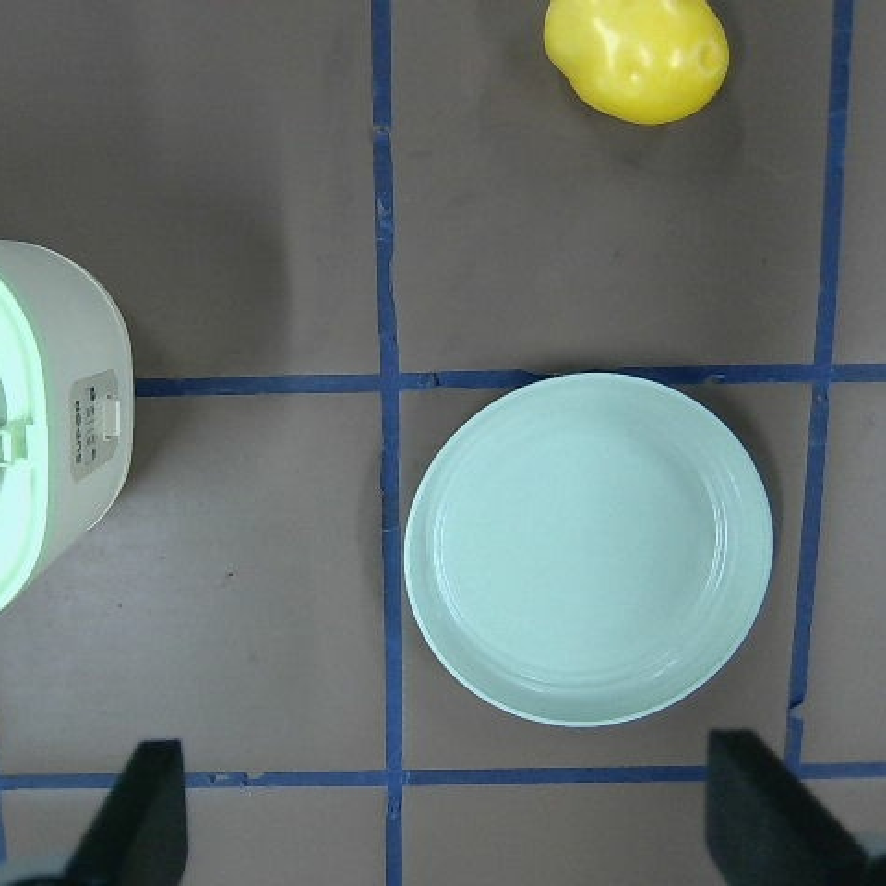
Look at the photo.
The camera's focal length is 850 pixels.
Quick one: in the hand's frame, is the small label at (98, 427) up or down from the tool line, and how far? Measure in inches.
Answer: Up: 1.8 inches.
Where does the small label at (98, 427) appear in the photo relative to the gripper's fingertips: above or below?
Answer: Above.
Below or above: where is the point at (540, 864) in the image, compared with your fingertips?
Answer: Below.
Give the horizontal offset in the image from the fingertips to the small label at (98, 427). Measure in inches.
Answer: Left: 5.4 inches.
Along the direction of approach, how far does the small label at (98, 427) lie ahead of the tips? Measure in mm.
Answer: 228 millimetres.
